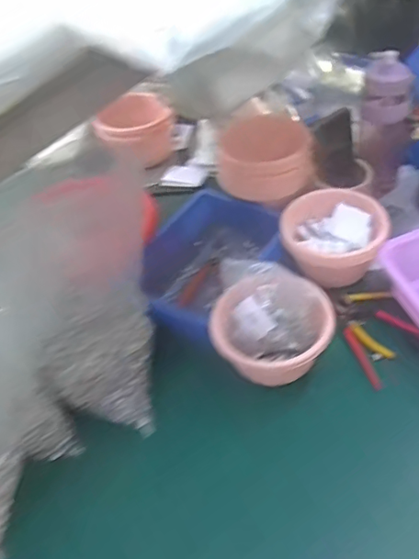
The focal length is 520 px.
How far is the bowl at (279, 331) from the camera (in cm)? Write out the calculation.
Edge pixels: (312, 282), (240, 375)
Real size ≈ 15.2 cm
Size in the image = √((312 - 240)² + (375 - 282)²) = 118 px
Depth = focal length × real size / size in the image = 520 × 15.2 / 118 = 67.0 cm
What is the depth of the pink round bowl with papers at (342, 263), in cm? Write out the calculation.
Edge pixels: (279, 232), (391, 232)
Real size ≈ 17.0 cm
Size in the image = 391 - 279 = 112 px
Depth = focal length × real size / size in the image = 520 × 17.0 / 112 = 78.9 cm
